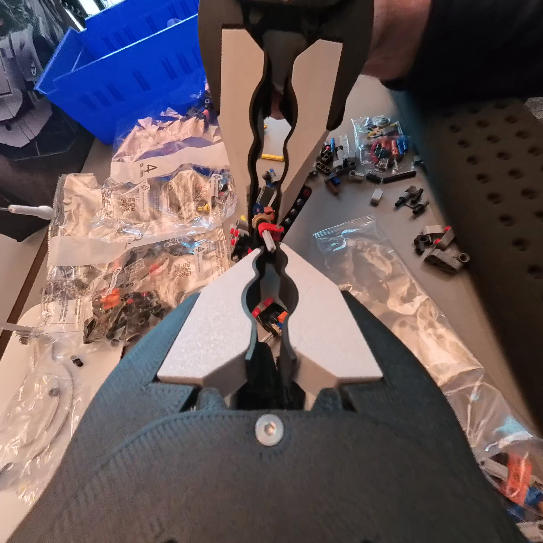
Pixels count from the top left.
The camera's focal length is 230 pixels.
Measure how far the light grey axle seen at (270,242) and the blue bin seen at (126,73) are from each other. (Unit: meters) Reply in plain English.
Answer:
I'd say 0.382 metres.
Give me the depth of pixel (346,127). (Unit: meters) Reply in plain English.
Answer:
It's roughly 0.285 metres from the lens.
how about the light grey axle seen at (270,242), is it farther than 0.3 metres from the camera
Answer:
no
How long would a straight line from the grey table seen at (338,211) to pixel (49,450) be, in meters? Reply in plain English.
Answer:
About 0.353 metres apart.
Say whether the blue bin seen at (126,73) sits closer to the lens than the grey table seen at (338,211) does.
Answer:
no
